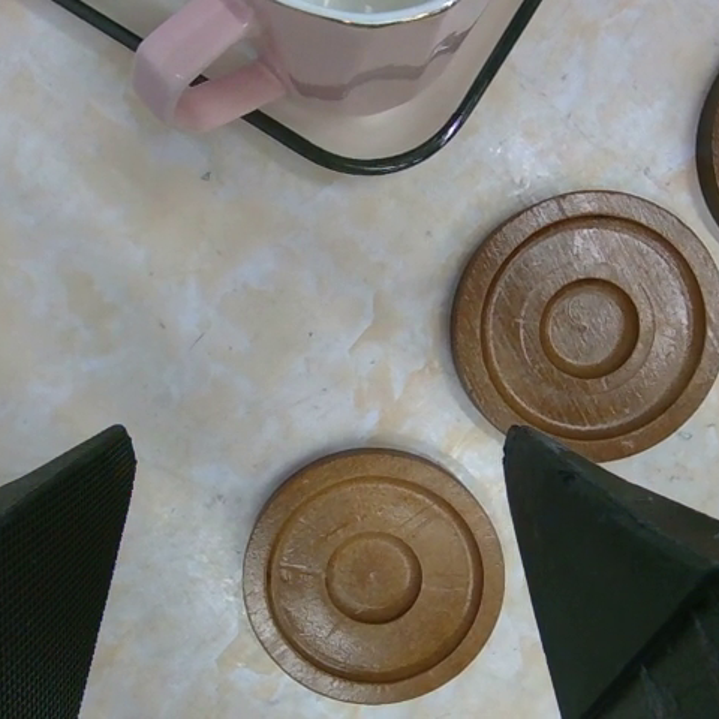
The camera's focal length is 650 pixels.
**Question:** After trading the spots of the handle located at (193, 51) and the pale pink cup located at (345, 63), which way would the pale pink cup located at (345, 63) have moved in the picture, left or right? Answer in JSON.
**Answer:** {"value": "left"}

**Question:** If the robot pushed the handle located at (193, 51) sideways toward the pale pink cup located at (345, 63), would it push to the right or left, as seen by the camera? Answer in JSON.
**Answer:** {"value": "right"}

